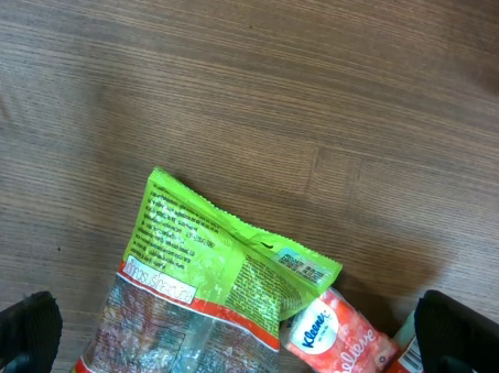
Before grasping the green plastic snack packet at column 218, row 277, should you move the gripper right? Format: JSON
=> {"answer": false}
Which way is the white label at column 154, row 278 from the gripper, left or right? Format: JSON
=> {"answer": "left"}
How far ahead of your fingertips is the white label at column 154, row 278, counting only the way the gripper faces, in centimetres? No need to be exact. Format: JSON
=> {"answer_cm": 10}
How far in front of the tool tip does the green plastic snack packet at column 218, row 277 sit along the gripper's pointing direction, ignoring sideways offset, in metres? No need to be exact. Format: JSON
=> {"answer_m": 0.10}
